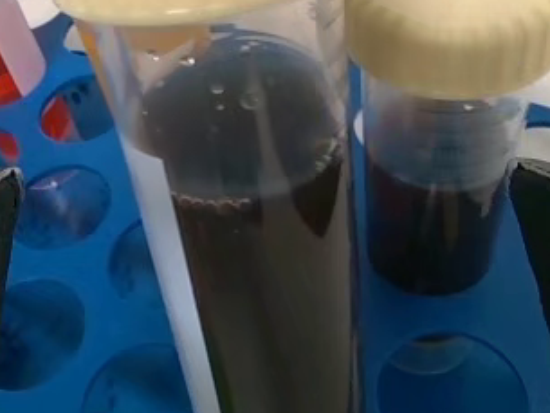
Prompt: depth of the surface at 143,73
Give it in inches. Roughly is fine.
Response: Estimated at 3 in.

Prompt: depth of the surface at 109,237
Give it in inches. Roughly is fine.
Response: Estimated at 7 in.

Prompt: depth of the surface at 455,20
Give it in inches. Roughly is fine.
Response: Estimated at 4 in.

Prompt: depth of the surface at 64,161
Give it in inches. Roughly is fine.
Response: Estimated at 7 in.

Prompt: depth of the surface at 327,235
Give it in inches. Roughly is fine.
Response: Estimated at 3 in.

Prompt: depth of the surface at 60,128
Give it in inches. Roughly is fine.
Response: Estimated at 8 in.

